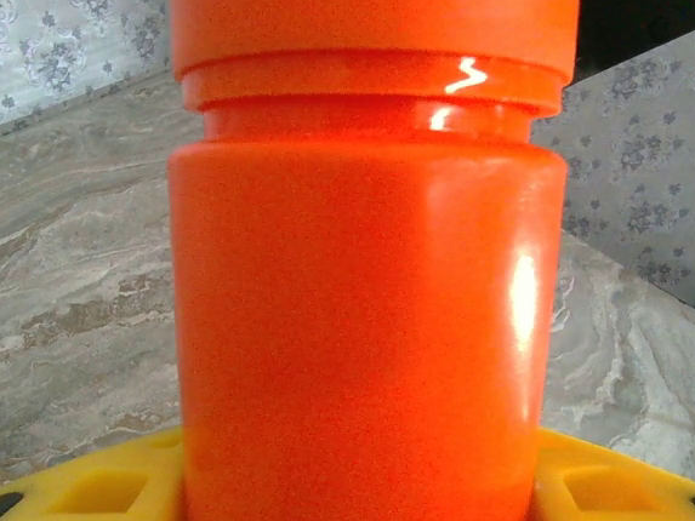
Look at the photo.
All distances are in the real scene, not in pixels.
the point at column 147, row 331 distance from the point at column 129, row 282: 0.048 meters
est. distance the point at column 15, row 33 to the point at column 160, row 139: 0.149 meters
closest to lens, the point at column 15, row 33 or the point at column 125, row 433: the point at column 125, row 433
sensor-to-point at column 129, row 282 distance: 0.379 meters
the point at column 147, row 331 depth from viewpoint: 0.356 meters
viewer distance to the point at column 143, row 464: 0.068 meters
